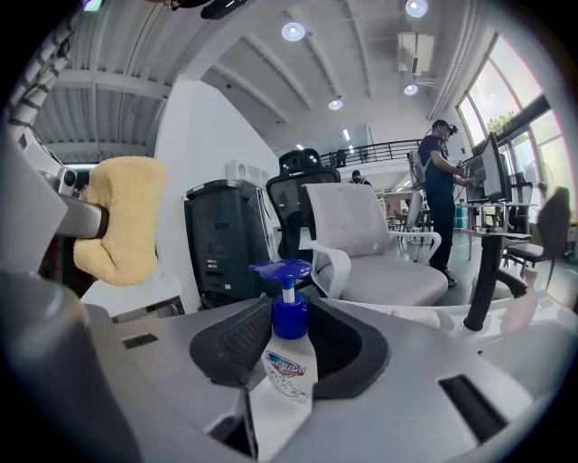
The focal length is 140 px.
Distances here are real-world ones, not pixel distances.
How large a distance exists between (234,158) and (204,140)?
66.9 cm

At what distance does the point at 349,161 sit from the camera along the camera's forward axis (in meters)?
5.110

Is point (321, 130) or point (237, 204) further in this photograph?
point (321, 130)

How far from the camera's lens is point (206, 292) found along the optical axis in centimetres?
101.1

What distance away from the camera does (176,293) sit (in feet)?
1.312

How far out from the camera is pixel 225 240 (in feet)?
2.974

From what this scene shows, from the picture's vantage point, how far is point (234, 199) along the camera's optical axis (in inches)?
35.97

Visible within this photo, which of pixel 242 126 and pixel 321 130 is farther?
pixel 321 130

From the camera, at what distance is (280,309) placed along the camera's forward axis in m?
0.093

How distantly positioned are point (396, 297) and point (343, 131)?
711.0 cm

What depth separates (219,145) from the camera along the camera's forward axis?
207.4 centimetres

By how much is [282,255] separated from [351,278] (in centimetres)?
63.6

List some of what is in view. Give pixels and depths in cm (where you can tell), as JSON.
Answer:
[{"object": "dark bin", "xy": [221, 239], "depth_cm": 90.9}, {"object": "soap dispenser", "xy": [284, 362]}]

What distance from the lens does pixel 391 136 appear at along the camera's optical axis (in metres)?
4.055

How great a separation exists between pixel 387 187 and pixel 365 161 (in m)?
2.014

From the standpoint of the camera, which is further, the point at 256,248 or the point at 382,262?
the point at 256,248

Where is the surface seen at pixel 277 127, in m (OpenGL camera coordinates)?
(-0.550, 4.613, -5.235)

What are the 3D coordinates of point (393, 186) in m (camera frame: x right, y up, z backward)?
(4.976, 2.153, -5.502)
